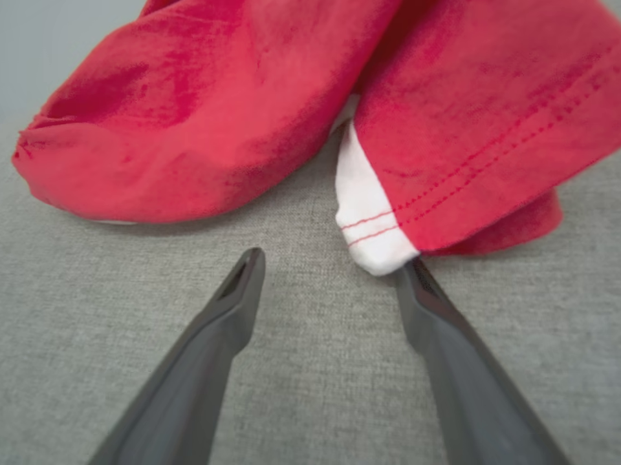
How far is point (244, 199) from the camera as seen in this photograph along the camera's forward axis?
0.124 metres

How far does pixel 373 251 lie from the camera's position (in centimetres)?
9.2

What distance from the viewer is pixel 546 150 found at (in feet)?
0.234

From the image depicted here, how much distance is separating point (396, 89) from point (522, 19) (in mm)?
34

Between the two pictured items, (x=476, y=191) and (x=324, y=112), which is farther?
(x=324, y=112)

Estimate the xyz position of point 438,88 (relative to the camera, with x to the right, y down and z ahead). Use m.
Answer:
(0.035, -0.040, 0.086)

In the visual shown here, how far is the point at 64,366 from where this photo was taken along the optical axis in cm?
11.8

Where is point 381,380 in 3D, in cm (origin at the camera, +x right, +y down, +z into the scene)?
(1.9, 4.0, 8.5)

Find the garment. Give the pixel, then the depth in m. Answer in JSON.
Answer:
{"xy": [265, 116], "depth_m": 0.112}

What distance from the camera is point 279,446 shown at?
83 millimetres

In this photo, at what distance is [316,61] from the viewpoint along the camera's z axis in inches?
3.99

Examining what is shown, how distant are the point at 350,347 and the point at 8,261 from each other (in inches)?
7.59

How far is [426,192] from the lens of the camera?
0.089 m

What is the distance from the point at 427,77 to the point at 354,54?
2.3 cm

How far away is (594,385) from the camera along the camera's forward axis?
71mm

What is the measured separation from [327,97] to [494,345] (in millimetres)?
86

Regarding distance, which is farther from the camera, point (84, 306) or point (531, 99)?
point (84, 306)

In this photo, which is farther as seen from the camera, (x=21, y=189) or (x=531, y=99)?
(x=21, y=189)

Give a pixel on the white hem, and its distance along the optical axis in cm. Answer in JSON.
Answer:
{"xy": [371, 227], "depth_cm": 9.3}
